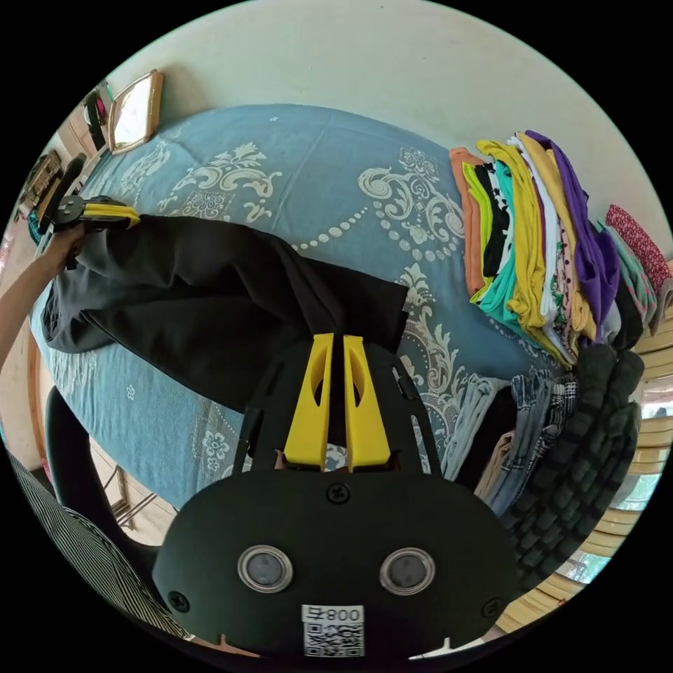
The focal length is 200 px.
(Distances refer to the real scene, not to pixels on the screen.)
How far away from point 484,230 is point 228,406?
16.41 inches

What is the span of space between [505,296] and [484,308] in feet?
0.096

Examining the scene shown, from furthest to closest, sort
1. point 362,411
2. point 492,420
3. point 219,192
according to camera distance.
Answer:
point 219,192 > point 492,420 > point 362,411

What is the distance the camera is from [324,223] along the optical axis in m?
0.236

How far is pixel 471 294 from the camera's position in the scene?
236 millimetres

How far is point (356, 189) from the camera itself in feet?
0.816

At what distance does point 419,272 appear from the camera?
9.61 inches

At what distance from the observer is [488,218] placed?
0.692 feet

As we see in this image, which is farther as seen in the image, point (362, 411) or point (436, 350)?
point (436, 350)

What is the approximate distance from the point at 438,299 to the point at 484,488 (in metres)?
0.244

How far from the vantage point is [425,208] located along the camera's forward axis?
0.862 ft

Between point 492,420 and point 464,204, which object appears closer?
point 492,420

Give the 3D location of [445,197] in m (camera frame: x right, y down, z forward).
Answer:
(0.197, -0.270, 0.274)

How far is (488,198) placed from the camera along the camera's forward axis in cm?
20.5

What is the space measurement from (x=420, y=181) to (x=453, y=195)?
72 millimetres

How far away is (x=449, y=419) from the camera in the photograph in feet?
0.744

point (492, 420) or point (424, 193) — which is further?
point (424, 193)

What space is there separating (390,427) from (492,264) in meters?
0.261

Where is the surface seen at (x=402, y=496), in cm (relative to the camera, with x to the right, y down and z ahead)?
(1.7, 4.3, 4.3)

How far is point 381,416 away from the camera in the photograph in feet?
0.238

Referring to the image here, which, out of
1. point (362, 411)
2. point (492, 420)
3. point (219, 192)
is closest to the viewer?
point (362, 411)

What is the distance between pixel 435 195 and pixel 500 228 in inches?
5.61

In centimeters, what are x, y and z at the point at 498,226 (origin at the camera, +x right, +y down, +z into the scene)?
(22.6, -16.6, 19.4)
